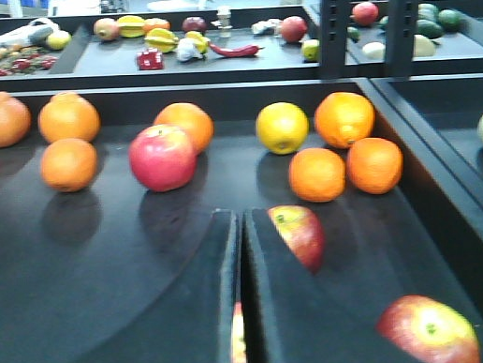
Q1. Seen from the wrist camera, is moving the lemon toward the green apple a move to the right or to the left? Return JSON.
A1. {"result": "left"}

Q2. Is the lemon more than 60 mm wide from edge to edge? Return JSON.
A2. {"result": true}

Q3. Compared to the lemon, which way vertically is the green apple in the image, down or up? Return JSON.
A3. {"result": "up"}

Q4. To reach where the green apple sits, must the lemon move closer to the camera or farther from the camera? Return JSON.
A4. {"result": "farther"}

